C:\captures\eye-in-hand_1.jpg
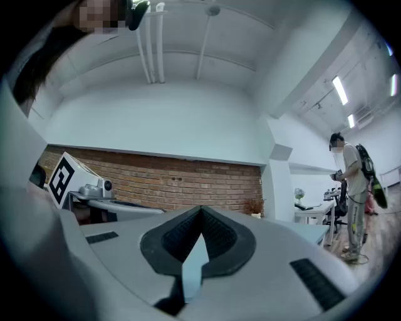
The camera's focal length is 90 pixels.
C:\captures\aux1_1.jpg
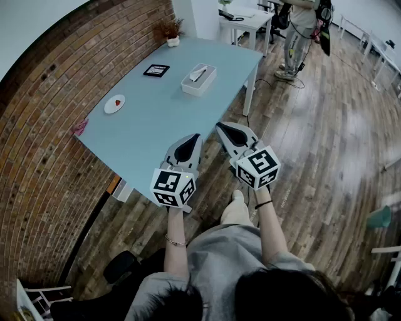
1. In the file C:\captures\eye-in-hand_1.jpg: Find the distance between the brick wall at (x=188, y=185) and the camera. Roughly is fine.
99cm.
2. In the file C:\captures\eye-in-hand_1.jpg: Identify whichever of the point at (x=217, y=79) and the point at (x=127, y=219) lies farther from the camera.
The point at (x=217, y=79).
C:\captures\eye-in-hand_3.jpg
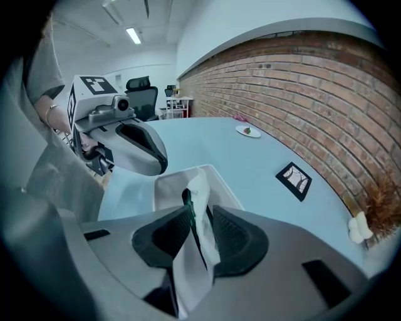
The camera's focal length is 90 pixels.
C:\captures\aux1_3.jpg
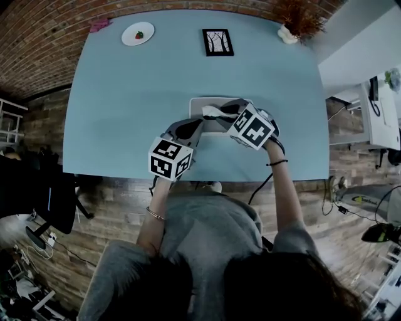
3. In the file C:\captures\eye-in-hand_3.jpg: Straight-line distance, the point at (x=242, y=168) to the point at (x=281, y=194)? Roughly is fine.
14cm.
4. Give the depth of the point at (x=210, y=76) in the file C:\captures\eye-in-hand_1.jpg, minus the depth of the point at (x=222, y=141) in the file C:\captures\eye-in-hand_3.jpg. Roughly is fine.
110cm.
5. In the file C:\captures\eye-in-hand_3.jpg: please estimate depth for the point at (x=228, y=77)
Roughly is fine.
77cm.
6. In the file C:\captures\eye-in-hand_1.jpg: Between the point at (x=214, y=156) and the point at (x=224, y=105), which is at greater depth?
The point at (x=224, y=105).
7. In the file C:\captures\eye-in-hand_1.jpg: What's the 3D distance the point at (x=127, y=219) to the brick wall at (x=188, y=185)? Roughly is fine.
94cm.
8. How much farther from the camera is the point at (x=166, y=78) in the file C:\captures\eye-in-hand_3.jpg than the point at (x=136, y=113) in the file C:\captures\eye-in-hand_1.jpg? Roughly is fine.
198cm.
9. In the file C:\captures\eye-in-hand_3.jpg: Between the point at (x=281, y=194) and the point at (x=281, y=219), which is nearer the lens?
The point at (x=281, y=219).
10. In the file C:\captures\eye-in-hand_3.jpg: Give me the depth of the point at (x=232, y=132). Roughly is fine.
49cm.
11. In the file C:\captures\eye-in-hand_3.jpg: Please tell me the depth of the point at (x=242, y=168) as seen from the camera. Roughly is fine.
28cm.
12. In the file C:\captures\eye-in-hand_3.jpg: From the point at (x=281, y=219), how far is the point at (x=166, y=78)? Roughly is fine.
475cm.
